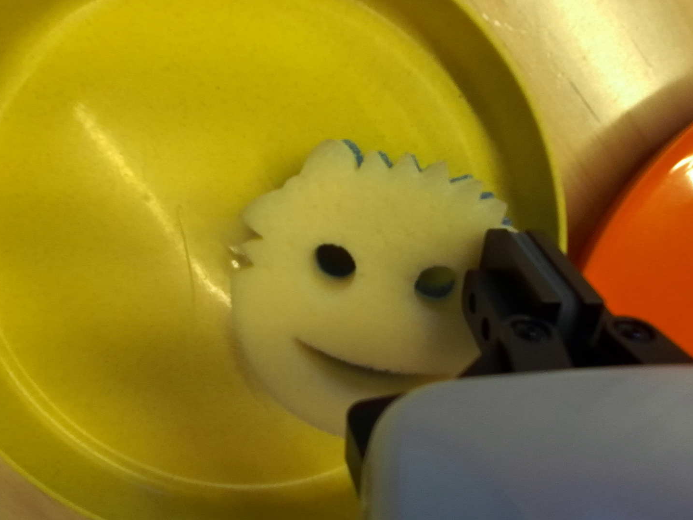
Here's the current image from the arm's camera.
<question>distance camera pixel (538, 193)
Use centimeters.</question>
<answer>19.9</answer>
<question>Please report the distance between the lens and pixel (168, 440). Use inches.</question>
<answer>9.0</answer>
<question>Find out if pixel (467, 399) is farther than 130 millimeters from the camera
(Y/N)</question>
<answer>N.</answer>
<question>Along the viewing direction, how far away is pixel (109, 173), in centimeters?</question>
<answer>20.1</answer>
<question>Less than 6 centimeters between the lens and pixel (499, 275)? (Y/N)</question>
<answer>N.</answer>
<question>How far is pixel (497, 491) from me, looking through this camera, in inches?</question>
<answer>2.6</answer>
